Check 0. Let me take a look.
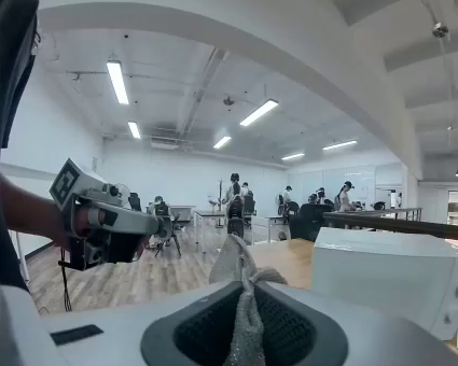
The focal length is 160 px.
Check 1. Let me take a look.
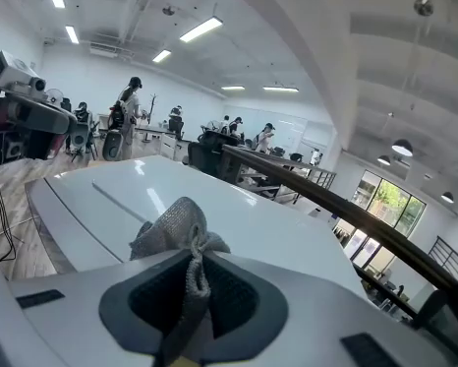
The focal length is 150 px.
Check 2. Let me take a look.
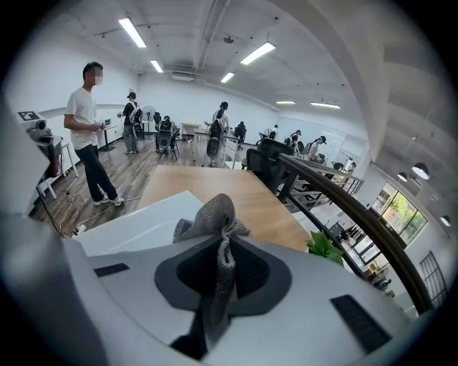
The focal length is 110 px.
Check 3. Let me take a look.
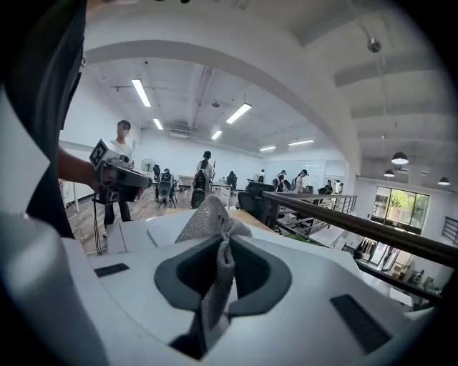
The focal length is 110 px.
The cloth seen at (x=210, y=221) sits 0.11 m from the camera.
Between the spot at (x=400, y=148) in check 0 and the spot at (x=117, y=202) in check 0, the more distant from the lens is the spot at (x=400, y=148) in check 0.
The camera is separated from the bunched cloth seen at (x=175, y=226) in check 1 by 0.11 m.
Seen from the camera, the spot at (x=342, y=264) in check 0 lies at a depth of 0.29 m.
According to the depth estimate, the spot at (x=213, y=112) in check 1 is 6.07 m from the camera.
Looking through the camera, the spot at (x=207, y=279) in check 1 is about 0.09 m away.
